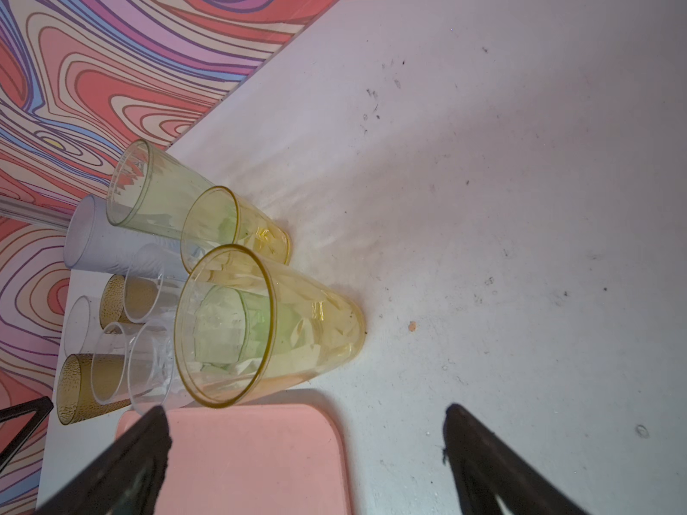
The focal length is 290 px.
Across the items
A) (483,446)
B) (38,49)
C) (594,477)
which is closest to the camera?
(483,446)

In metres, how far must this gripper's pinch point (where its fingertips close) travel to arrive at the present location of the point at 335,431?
0.176

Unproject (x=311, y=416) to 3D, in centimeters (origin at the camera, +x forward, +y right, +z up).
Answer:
(26.3, -3.0, -13.6)

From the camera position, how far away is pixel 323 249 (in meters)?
0.299

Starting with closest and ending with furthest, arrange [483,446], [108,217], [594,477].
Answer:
[483,446] → [594,477] → [108,217]

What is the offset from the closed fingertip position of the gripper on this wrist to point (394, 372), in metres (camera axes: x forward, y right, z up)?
(0.149, 0.054, -0.037)

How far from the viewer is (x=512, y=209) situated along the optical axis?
231mm

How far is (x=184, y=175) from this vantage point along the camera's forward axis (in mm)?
269

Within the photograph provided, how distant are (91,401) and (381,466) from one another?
1.090 feet

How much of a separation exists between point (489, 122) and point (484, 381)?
18.6cm

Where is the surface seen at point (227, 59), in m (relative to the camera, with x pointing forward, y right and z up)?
(0.431, -0.183, 0.292)

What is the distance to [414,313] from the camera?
0.806ft

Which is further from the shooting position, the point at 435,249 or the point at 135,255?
the point at 135,255

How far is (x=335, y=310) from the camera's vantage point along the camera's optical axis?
206 mm

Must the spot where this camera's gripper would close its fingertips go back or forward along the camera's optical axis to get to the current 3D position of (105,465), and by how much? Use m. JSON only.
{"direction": "back", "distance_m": 0.031}

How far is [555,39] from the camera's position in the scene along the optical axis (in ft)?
0.798

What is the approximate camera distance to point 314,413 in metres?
0.261

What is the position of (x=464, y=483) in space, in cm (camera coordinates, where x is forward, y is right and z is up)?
(8.9, 3.4, -6.1)

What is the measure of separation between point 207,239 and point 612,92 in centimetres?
33.5

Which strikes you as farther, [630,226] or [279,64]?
[279,64]

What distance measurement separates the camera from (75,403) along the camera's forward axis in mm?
293

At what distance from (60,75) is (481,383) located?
26.24 inches

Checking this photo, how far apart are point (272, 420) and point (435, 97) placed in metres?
0.326

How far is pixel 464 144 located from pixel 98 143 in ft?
2.141

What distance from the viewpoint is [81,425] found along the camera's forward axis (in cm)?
46.0

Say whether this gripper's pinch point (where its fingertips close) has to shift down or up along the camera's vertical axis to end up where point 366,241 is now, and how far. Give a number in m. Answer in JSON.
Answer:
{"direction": "up", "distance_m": 0.064}

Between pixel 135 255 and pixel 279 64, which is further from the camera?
pixel 279 64
